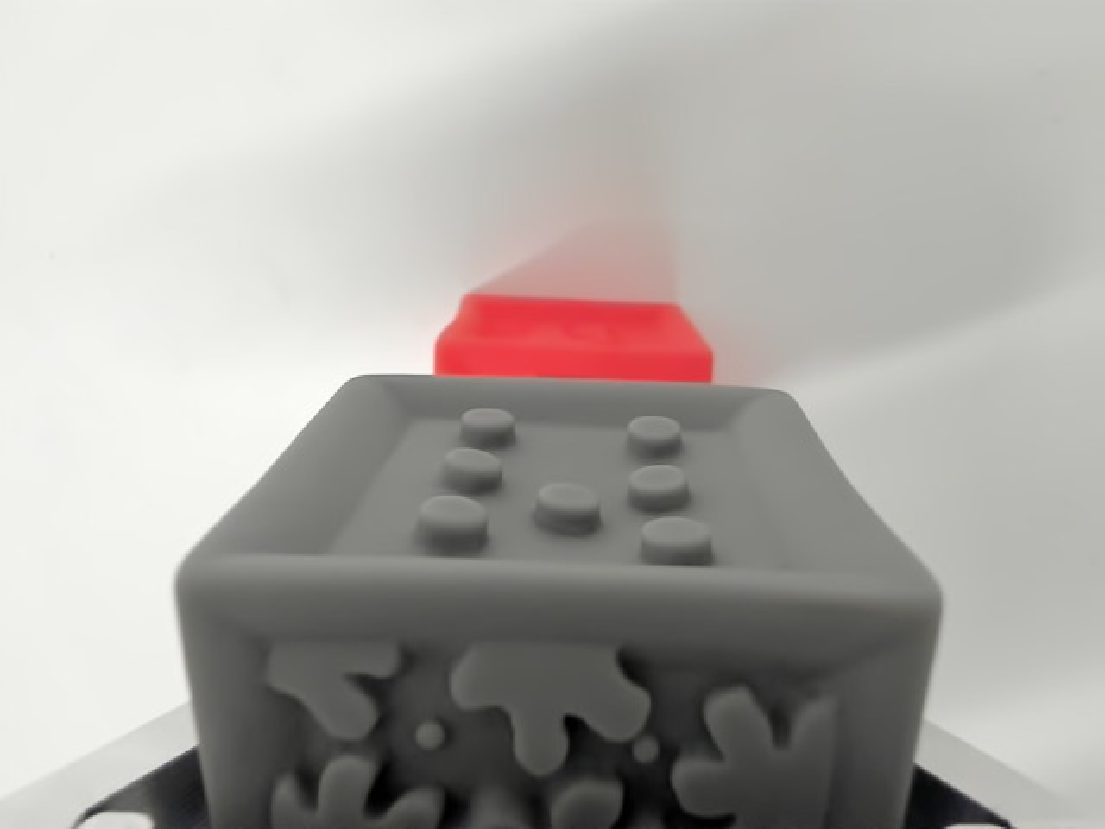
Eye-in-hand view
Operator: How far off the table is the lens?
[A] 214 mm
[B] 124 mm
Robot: A
